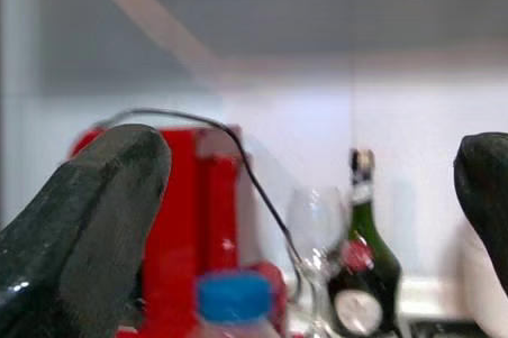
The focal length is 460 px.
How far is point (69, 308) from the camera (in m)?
0.06
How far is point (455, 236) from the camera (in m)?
0.65
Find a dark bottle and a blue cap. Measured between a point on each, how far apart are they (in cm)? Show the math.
Dark bottle: pixel (364, 288), depth ~ 56.3 cm
Blue cap: pixel (237, 295), depth ~ 17.9 cm
Difference across the image ~ 19.5 cm
Depth difference = 56.3 - 17.9 = 38.4 cm
Straight-line distance = sqrt(difference across the image**2 + depth difference**2) = sqrt(19.5**2 + 38.4**2) = 43.1 cm
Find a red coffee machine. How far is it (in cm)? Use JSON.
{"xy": [202, 234], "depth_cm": 51.7}
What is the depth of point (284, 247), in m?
0.67
